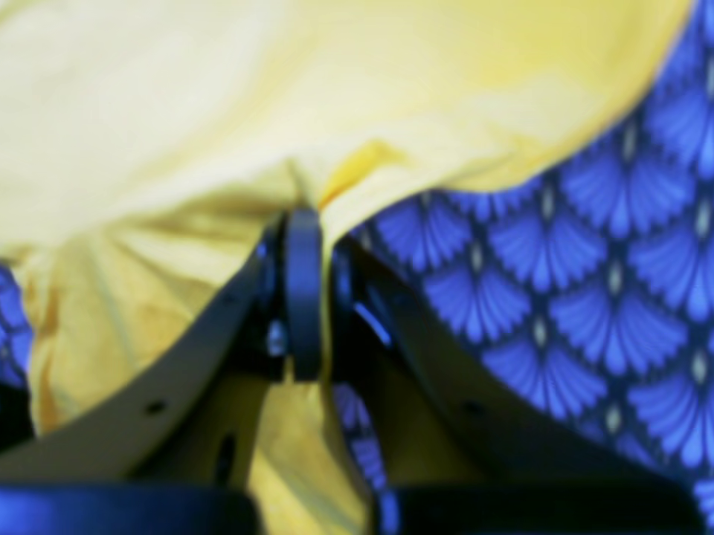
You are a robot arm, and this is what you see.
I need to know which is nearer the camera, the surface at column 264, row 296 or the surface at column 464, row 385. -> The surface at column 464, row 385
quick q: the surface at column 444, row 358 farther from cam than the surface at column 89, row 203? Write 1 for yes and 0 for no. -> 0
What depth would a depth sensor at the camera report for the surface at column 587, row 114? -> About 5.4 inches
